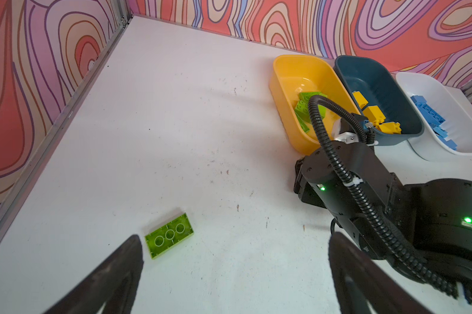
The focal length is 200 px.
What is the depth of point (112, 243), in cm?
29.5
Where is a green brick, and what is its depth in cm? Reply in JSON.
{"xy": [162, 238], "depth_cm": 29.0}
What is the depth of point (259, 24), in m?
0.612
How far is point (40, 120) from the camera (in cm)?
38.5
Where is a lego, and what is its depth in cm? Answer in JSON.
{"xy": [373, 110], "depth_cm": 49.9}
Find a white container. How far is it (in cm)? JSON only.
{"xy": [416, 84], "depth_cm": 59.3}
